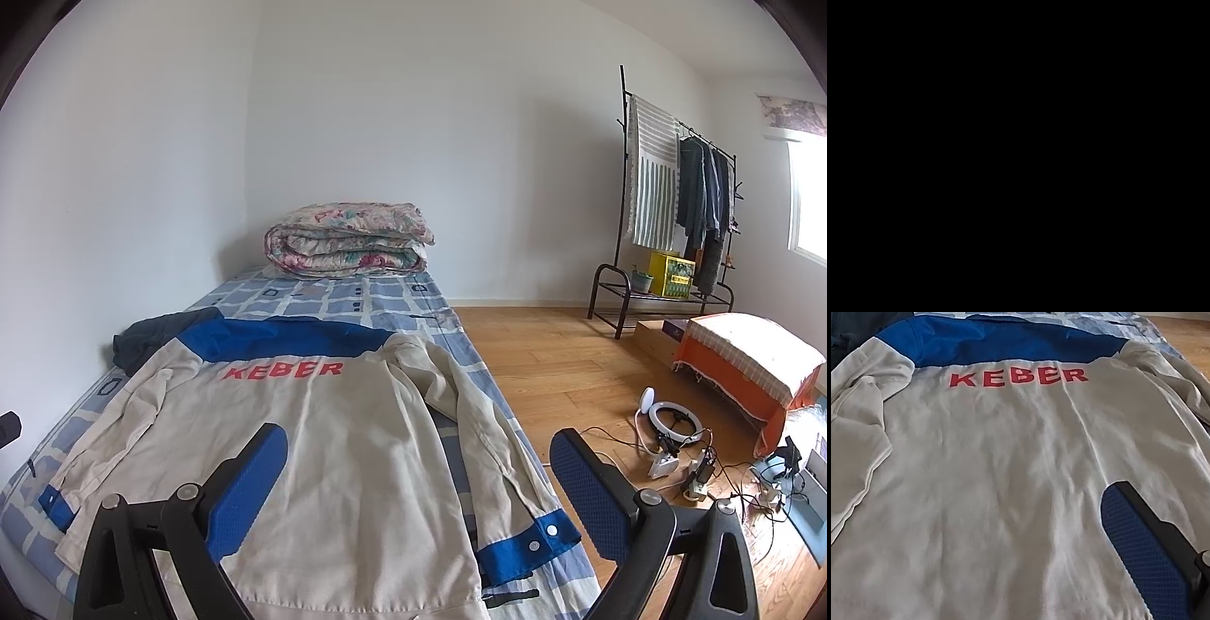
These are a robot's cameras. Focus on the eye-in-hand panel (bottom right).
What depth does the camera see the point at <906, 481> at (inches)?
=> About 17.6 inches
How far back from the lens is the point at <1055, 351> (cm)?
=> About 74.5 centimeters
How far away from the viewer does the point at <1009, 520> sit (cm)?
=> About 42.1 centimeters
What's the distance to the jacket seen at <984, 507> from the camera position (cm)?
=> About 43.5 centimeters
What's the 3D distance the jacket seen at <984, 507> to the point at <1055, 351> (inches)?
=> About 17.6 inches
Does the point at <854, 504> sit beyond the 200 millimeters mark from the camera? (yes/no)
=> Yes
